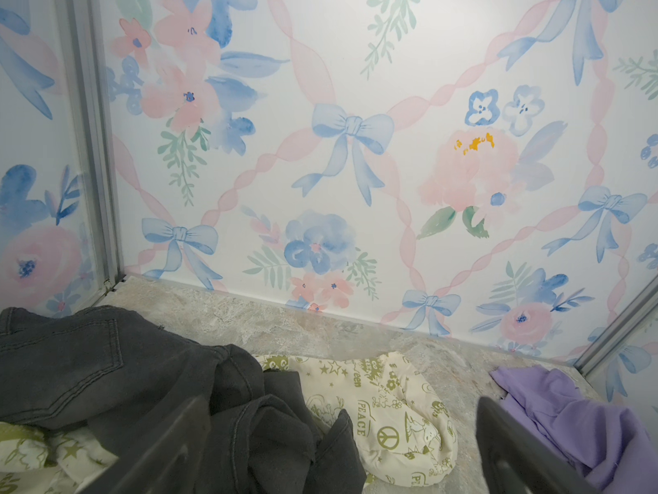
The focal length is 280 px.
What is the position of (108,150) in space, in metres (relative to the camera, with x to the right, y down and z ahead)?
(-0.371, -0.152, 0.485)

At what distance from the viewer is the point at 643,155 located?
0.51 metres

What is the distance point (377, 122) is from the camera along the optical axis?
483 millimetres

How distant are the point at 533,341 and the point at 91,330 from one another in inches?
36.71

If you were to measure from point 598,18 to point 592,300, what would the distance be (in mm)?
569

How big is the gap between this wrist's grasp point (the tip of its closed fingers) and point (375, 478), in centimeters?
37.8

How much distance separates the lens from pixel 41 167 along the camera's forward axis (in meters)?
0.41

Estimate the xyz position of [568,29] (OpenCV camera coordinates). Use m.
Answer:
(0.378, -0.320, 0.428)

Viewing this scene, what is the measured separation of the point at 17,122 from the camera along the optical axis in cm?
36.5

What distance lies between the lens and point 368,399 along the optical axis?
433 millimetres

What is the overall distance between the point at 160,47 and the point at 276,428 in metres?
0.52

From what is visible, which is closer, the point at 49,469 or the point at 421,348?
the point at 49,469

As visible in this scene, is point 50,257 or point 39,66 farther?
point 50,257

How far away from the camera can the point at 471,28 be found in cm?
42.7

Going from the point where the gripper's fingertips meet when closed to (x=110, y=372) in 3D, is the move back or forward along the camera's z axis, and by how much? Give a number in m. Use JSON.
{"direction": "forward", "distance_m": 0.196}

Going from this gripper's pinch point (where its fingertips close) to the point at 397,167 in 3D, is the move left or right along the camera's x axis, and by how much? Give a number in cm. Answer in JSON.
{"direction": "right", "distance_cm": 12.7}

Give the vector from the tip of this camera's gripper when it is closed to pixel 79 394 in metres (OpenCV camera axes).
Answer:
(-0.237, 0.077, 0.173)

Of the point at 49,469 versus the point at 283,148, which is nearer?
the point at 49,469

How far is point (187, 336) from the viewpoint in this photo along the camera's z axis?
1.602 feet

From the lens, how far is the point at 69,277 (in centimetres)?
49.7

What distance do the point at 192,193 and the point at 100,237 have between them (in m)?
0.19

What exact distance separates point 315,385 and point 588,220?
0.64m

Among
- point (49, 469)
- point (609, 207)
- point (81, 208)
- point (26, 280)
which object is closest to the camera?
point (49, 469)

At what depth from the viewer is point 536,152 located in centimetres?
50.8

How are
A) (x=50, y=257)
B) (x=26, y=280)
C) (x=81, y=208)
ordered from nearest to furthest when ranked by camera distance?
(x=26, y=280) → (x=50, y=257) → (x=81, y=208)

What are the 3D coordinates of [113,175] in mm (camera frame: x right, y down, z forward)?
(-382, -119, 509)

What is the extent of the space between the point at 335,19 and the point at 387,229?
340 mm
